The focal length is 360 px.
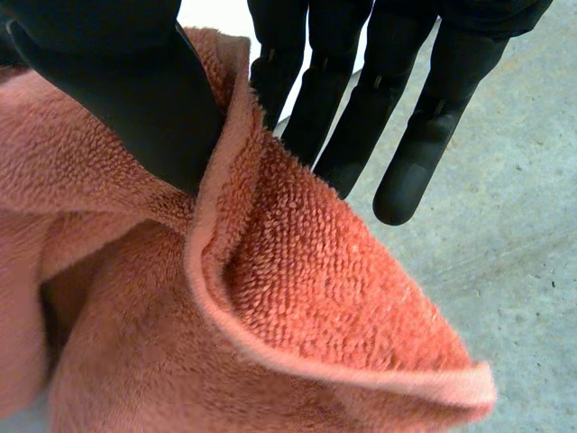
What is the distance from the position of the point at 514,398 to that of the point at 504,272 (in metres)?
0.202

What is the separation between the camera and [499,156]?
0.694 meters

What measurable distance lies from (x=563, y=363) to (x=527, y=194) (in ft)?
0.943

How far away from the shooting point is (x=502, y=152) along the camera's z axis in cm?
69.3

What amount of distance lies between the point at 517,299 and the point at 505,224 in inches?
5.34

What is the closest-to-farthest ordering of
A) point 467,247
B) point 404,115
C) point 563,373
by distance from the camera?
1. point 563,373
2. point 467,247
3. point 404,115

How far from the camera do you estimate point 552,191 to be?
629 mm

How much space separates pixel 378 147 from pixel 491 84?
0.265 metres

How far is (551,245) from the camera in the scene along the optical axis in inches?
23.77

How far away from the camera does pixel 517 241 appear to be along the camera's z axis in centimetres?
63.2

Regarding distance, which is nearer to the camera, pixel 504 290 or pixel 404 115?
pixel 504 290

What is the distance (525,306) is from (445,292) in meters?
0.125

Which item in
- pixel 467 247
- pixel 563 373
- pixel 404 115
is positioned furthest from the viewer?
pixel 404 115

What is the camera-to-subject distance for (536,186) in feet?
2.112

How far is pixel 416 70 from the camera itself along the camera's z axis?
853 mm

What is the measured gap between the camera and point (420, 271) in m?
0.701

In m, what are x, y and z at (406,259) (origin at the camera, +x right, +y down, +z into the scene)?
(0.246, 0.093, 0.723)

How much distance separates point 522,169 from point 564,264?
188 millimetres

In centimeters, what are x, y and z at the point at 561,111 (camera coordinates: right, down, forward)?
(51.9, -19.3, 66.2)

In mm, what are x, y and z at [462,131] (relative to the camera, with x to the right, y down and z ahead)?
(374, -174, 748)

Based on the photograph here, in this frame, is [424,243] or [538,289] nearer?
[538,289]

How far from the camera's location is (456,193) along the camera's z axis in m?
0.713

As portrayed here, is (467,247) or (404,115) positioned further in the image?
(404,115)
